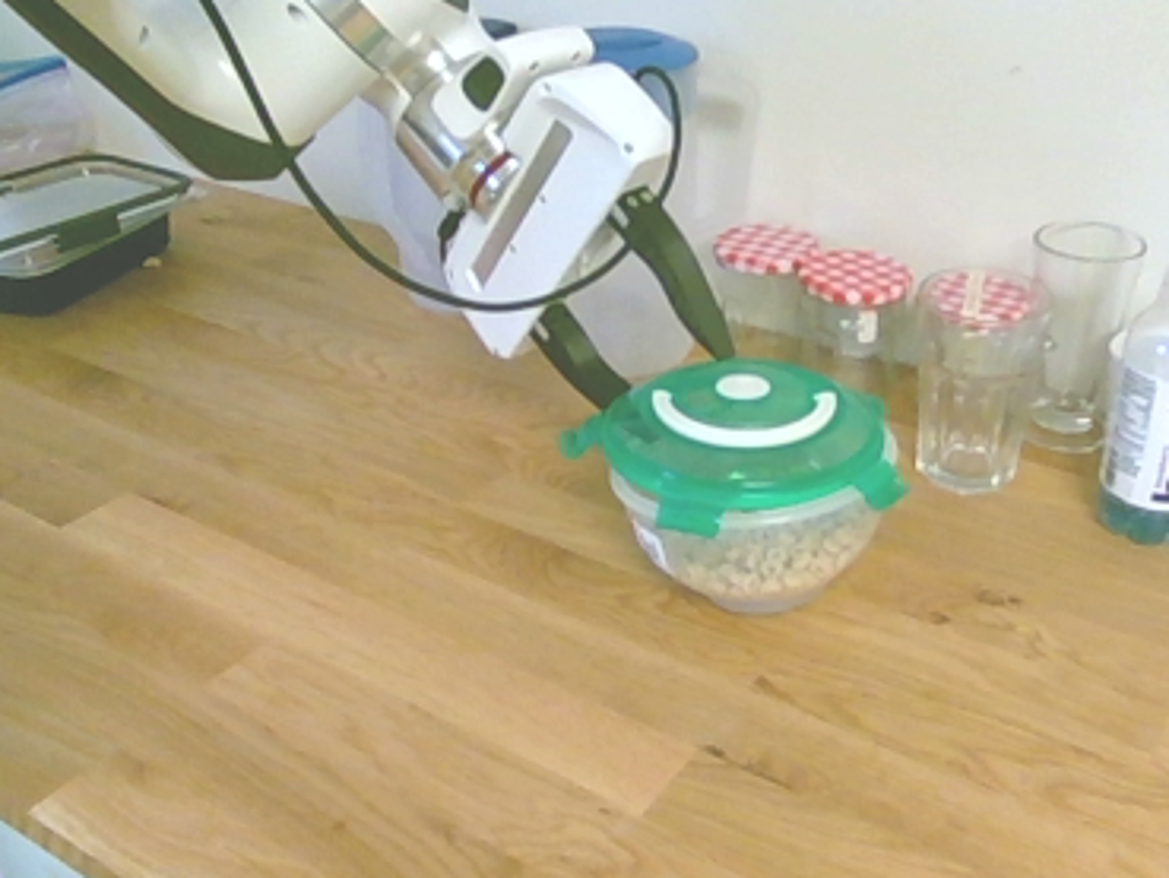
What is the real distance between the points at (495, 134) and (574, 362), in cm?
14.0
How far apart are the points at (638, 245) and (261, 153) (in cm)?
20.2
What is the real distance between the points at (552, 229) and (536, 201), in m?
0.018
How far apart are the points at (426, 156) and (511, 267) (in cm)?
8.0
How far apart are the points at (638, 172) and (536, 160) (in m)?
0.067
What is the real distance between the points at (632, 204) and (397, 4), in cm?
15.4
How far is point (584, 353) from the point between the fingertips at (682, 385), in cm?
6.9
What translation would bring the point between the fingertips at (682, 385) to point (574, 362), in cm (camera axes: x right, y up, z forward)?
-6.5, 1.4, 3.3
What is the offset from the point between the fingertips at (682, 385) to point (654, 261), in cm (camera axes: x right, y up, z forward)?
-1.4, 6.6, -3.9
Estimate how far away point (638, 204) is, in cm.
66.8
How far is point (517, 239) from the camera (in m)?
0.720
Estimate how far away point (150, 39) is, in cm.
55.6
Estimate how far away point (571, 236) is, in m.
0.691
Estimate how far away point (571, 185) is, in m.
0.675
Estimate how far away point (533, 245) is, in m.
0.713
